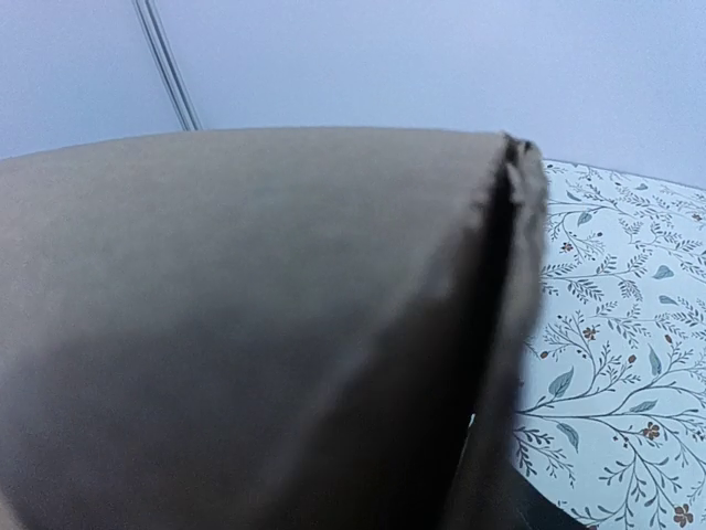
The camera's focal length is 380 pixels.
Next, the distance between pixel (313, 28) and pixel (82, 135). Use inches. 18.0 in
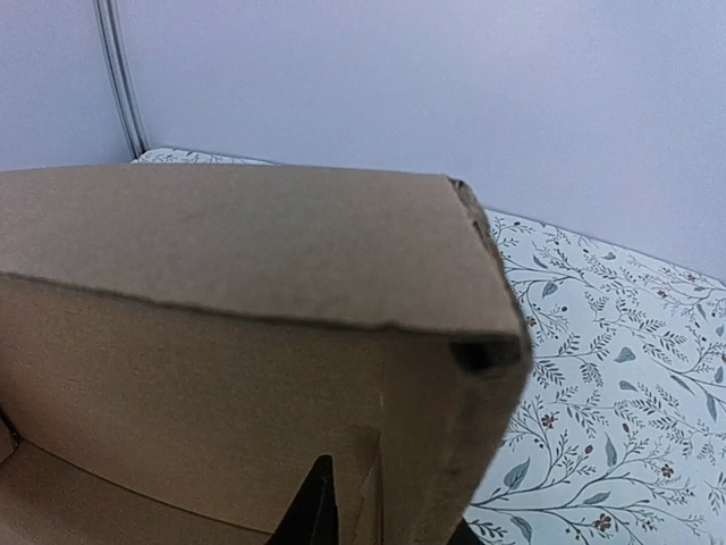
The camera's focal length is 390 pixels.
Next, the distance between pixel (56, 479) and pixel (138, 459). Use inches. 3.8 in
